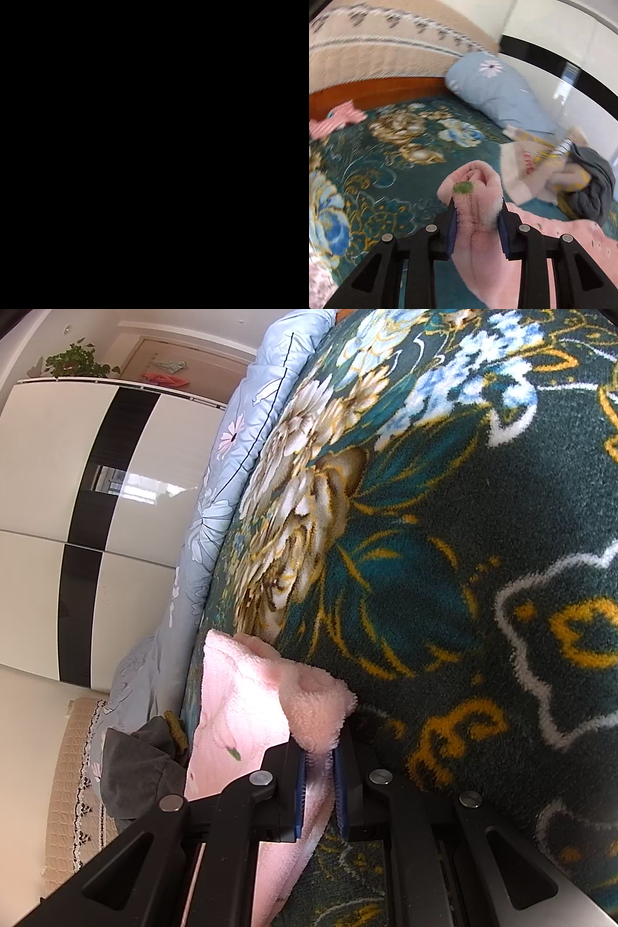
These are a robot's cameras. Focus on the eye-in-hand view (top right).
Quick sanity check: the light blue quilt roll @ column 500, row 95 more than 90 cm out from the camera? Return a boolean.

False

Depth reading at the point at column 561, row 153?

About 33.2 cm.

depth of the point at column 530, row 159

About 39.9 cm.

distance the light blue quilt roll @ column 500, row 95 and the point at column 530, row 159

About 43.3 cm.

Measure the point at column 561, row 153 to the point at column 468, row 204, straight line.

About 35.0 cm.

